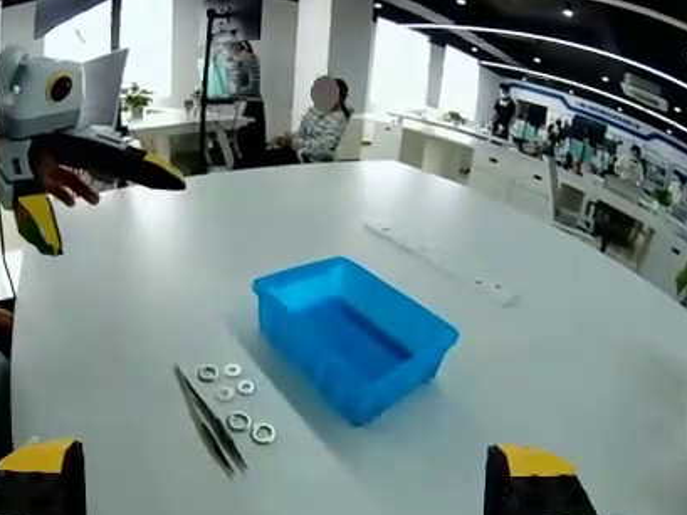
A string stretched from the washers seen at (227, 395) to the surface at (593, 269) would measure 810 mm.
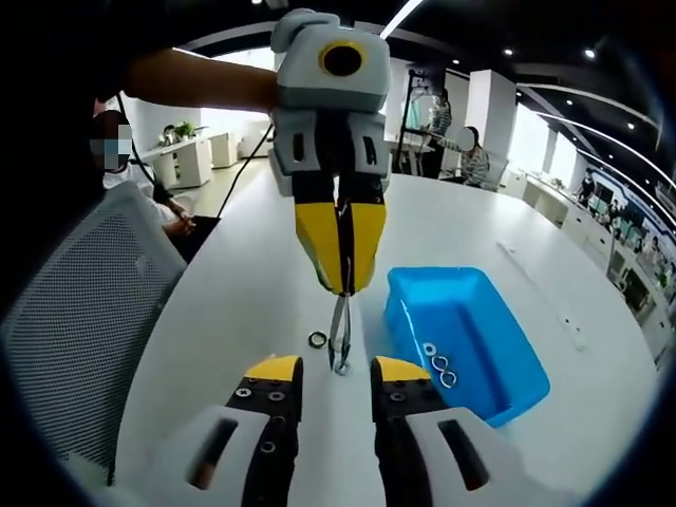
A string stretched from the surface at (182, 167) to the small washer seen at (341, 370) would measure 3666 mm.
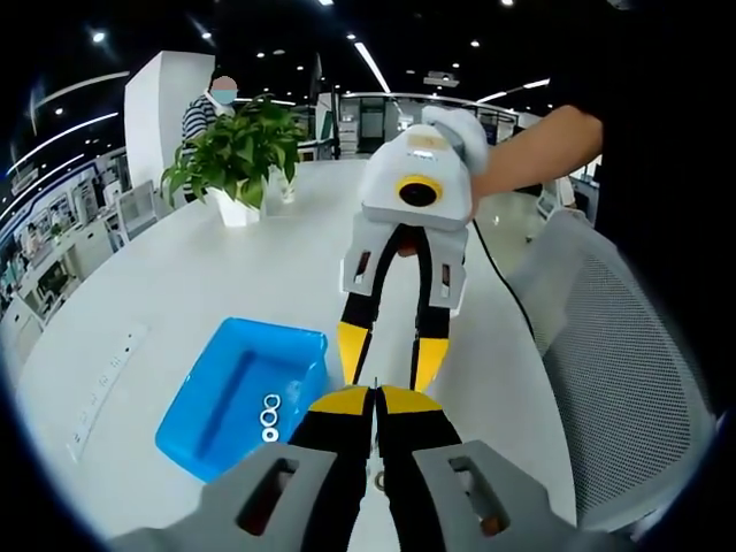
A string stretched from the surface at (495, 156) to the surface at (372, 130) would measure 6388 mm.
